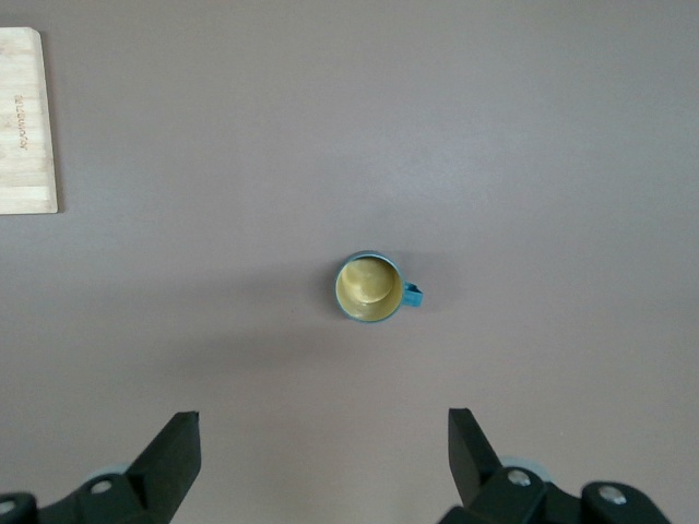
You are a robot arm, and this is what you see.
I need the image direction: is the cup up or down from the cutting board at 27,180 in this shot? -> down
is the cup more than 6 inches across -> no
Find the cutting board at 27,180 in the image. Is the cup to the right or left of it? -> right
